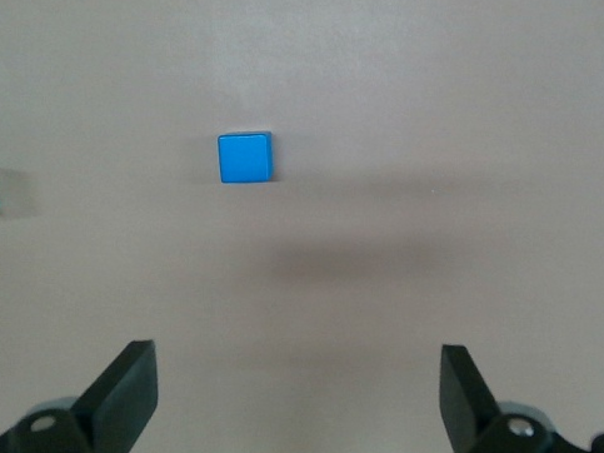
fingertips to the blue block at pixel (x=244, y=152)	left: 0.078 m; up: 0.048 m; forward: 0.342 m
